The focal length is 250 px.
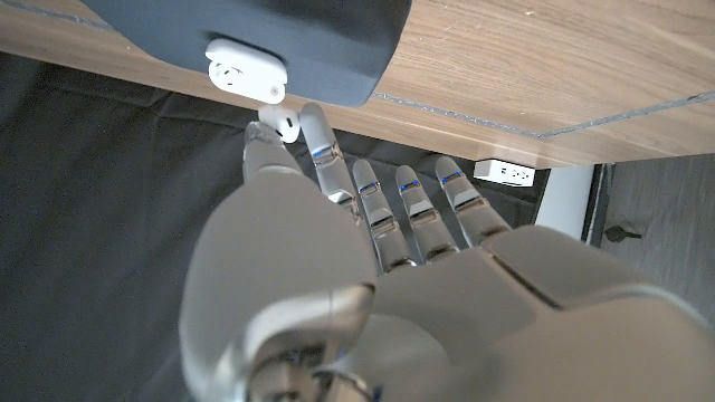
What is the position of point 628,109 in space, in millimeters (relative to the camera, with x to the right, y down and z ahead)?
(367, -119, 331)

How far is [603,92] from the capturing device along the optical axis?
11.87 inches

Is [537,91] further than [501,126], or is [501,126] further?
[501,126]

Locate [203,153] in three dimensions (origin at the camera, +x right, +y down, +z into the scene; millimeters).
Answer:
(-363, -122, 609)

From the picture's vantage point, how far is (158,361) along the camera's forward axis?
24.63 inches

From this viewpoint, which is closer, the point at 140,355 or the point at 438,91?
the point at 438,91

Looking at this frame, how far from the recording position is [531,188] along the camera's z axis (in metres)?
0.846

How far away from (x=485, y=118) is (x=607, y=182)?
1791 mm

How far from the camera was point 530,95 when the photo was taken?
13.35 inches

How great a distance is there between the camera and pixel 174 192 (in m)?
0.603

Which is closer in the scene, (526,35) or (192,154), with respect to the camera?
(526,35)

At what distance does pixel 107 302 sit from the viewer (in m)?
0.598

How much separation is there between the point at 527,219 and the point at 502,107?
62.4 cm

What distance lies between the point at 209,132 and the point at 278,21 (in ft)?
1.808

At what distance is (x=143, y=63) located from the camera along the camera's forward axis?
0.437 m

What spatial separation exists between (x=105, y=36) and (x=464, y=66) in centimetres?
50.8

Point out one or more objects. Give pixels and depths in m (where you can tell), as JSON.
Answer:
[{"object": "white airpod", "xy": [288, 121]}, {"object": "case", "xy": [248, 68], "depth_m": 0.202}, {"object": "pouch", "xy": [302, 32], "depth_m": 0.167}]

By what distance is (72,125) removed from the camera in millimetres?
567
